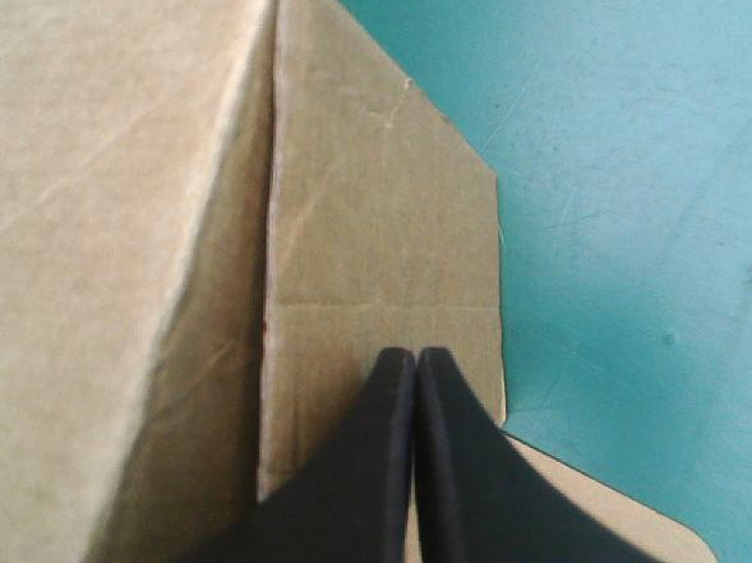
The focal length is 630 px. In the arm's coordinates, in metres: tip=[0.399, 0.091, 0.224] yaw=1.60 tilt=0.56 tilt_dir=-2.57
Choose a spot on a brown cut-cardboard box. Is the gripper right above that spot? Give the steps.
Brown cut-cardboard box: pixel (148, 72)
Going straight down, the gripper lands at: (515, 343)
Gap right in the picture ~ -0.028 m
Gap up in the picture ~ 0.051 m
Picture right, in the arm's axes = (cos(yaw), sin(yaw)) = (cos(1.60), sin(1.60)) = (-0.029, 1.000)
Picture up, in the arm's axes = (-sin(yaw), cos(yaw)) = (-1.000, -0.029)
Move = gap right * picture right + gap up * picture up = -0.028 * (-0.029, 1.000) + 0.051 * (-1.000, -0.029) = (-0.050, -0.029) m
New position = tip + move = (0.399, 0.091) + (-0.050, -0.029) = (0.349, 0.062) m
Length of the move = sqrt((-0.050)**2 + (-0.029)**2) = 0.058 m
Lined up (within 0.02 m)? 0.058 >= 0.02, so no
